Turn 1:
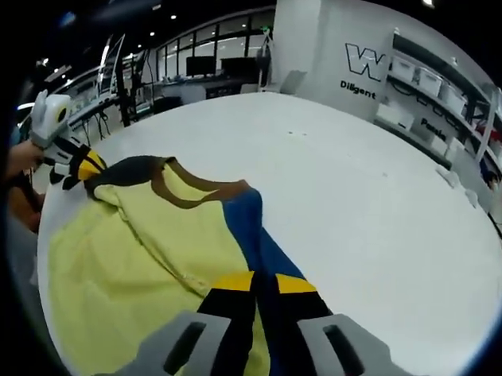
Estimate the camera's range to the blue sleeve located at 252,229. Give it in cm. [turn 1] Roughly 14.6cm
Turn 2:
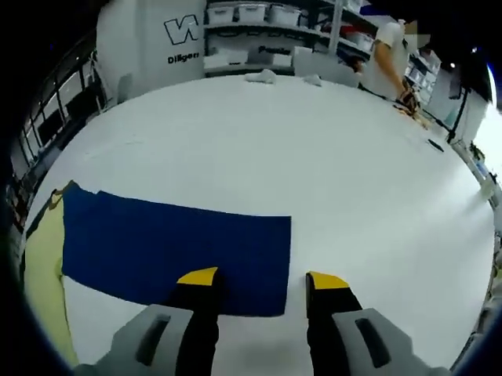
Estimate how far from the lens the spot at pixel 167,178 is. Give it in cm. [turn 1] Roughly 19.7cm
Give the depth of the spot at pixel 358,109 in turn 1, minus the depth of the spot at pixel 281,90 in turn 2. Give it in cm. 138.8cm
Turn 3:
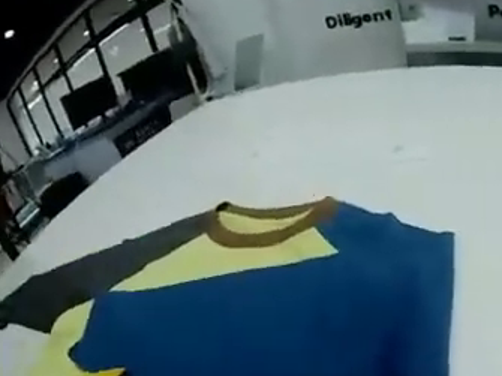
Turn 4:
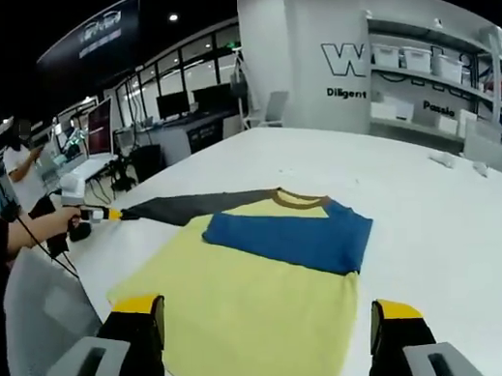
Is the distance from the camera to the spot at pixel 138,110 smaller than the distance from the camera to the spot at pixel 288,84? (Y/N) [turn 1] N
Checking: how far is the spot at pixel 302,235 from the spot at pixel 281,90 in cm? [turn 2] Roughly 46.9cm
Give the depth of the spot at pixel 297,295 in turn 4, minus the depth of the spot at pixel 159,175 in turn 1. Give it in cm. 4.7cm
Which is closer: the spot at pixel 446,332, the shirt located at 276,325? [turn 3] The spot at pixel 446,332
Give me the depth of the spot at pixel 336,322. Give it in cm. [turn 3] Roughly 17.7cm
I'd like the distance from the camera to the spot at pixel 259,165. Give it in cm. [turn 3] Roughly 44.6cm
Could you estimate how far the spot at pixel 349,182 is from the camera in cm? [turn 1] Roughly 23.4cm
